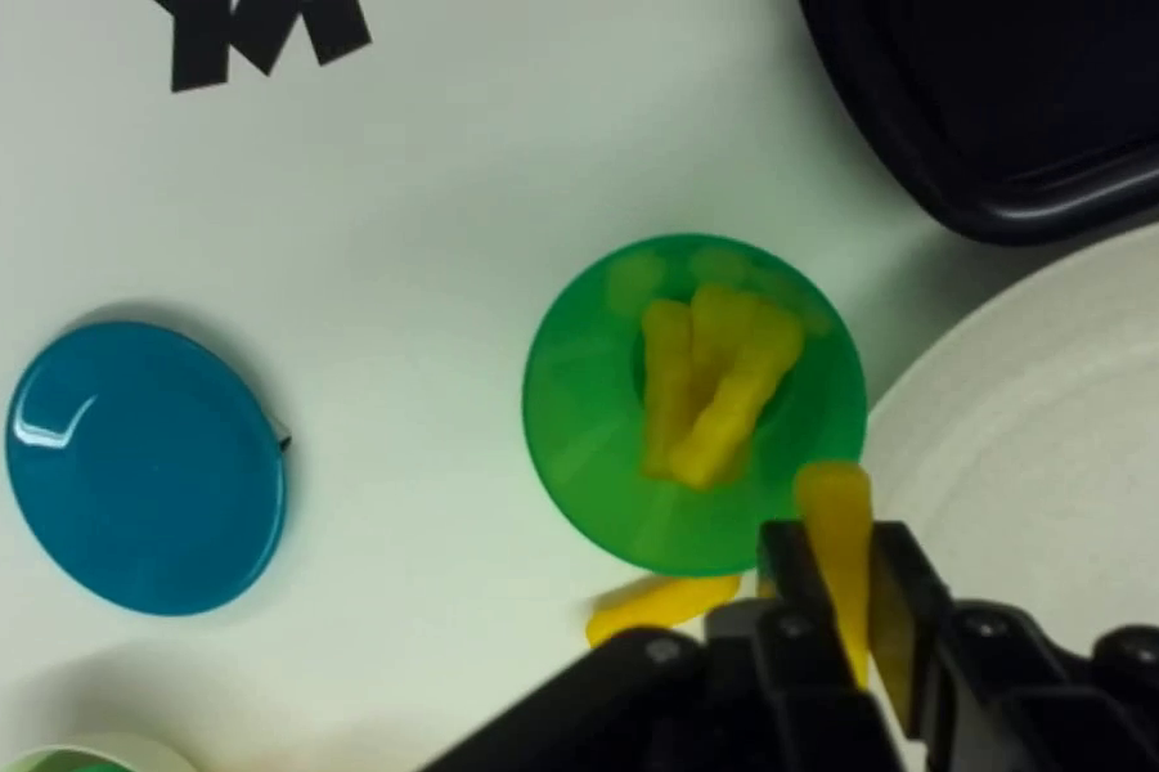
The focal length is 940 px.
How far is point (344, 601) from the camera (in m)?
0.32
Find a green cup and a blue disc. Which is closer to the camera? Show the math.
Green cup: at (672, 529), depth ≈ 24.0 cm
Blue disc: at (146, 471), depth ≈ 31.4 cm
Depths: 24.0 < 31.4
Closer: green cup
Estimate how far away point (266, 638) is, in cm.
32.9
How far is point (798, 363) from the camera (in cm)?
24.7
